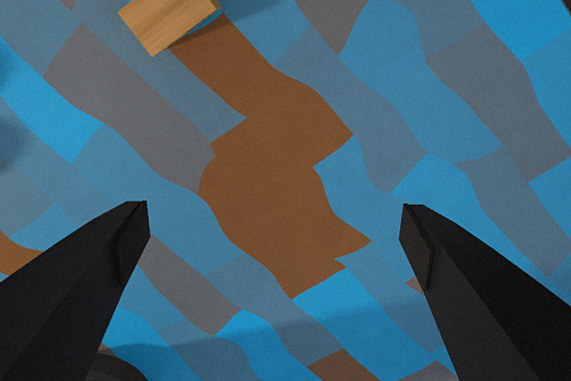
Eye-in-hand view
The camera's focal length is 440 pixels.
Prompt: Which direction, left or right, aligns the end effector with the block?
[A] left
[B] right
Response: A

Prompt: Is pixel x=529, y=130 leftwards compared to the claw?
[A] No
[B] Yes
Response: A

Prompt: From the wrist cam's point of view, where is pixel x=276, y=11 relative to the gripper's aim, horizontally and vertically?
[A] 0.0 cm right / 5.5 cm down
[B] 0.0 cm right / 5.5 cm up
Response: B

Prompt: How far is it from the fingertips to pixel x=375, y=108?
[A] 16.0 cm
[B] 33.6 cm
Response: A

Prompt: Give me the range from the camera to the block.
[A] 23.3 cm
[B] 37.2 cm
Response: A

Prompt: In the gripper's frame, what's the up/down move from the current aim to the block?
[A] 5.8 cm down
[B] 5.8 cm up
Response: B

